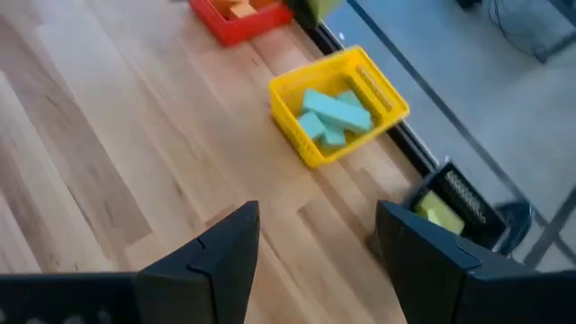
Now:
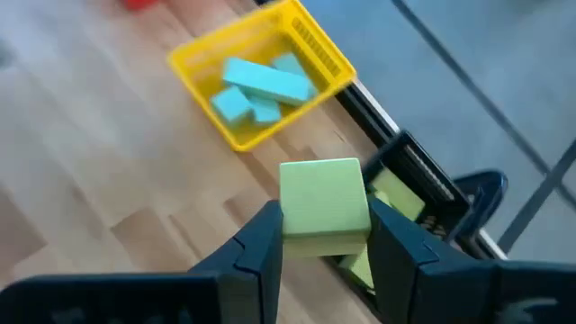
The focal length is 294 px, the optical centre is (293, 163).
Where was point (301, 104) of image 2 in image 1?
[364, 133]
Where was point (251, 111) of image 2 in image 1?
[323, 134]
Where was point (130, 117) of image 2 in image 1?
[222, 131]
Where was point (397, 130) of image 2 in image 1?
[438, 161]
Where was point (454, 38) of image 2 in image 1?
[453, 95]
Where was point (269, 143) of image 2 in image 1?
[333, 163]
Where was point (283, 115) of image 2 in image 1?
[347, 140]
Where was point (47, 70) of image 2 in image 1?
[158, 87]
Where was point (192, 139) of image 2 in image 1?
[271, 153]
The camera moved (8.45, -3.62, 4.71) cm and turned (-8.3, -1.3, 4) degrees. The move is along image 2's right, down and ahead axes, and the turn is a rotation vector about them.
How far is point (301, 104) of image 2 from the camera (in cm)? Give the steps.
Match in image 1: (364, 133)
Lens distortion: small
Corrected for the turn = (364, 133) rotated by (8.3, 1.3, -4) degrees = (369, 83)
Parallax in x = 369 - 301 = 68 px
Pixels from centre = 369 - 293 = 76 px
Depth = (focal length * move right - pixels from centre * move ahead) / parallax = (294 * 8.45 - 76 * 4.71) / 68 = (2484.3 - 357.96) / 68 = 2126.34 / 68 = 31.3 cm
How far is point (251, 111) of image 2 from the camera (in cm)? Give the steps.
Match in image 1: (323, 134)
Lens distortion: small
Corrected for the turn = (323, 134) rotated by (8.3, 1.3, -4) degrees = (327, 88)
Parallax in x = 327 - 251 = 76 px
Pixels from centre = 327 - 293 = 34 px
Depth = (focal length * move right - pixels from centre * move ahead) / parallax = (294 * 8.45 - 34 * 4.71) / 76 = (2484.3 - 160.14) / 76 = 2324.16 / 76 = 30.6 cm
